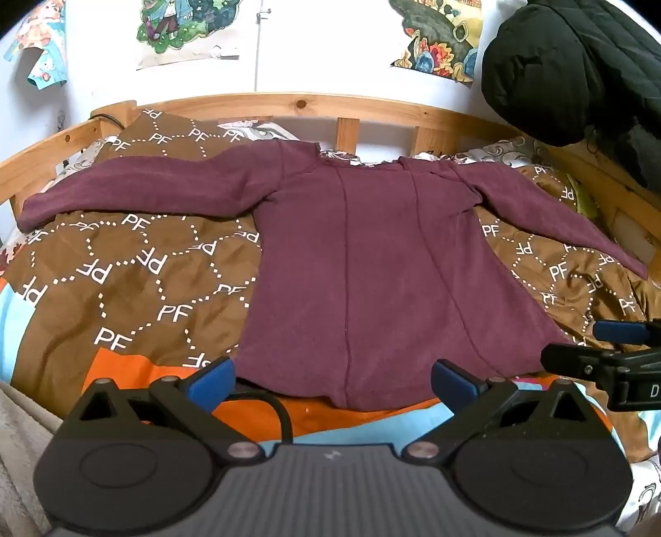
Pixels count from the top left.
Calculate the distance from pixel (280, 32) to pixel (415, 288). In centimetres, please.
62.7
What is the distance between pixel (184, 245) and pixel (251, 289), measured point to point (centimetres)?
10.4
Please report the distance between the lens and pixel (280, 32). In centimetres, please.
50.3
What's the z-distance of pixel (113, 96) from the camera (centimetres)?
49.1
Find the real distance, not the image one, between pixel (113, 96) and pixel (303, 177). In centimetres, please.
56.3
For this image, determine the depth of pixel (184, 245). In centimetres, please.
33.6
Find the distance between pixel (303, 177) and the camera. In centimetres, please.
48.9
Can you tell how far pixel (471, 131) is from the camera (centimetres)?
64.8
